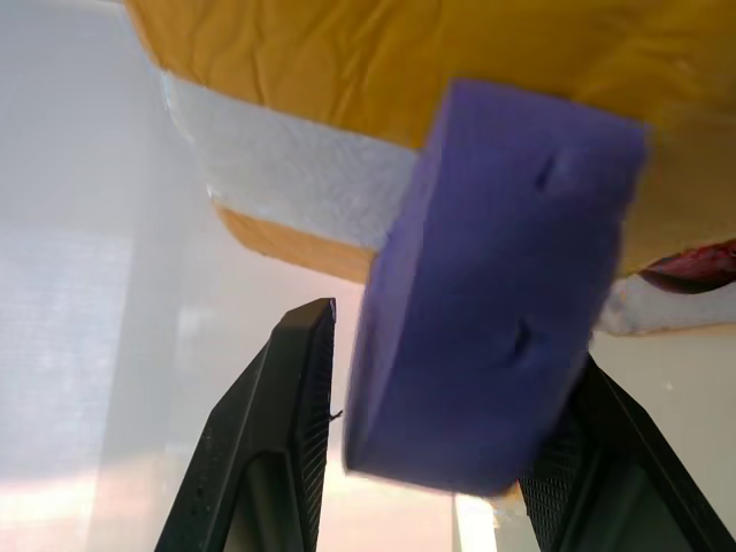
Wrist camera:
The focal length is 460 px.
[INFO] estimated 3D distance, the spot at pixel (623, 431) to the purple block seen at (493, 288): 0.030 m
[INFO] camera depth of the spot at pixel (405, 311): 0.063 m
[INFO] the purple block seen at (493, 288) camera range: 0.060 m
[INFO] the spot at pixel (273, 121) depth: 0.072 m
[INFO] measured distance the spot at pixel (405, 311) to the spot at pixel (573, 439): 0.031 m
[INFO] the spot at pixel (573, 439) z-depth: 0.065 m
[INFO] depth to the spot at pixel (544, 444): 0.069 m
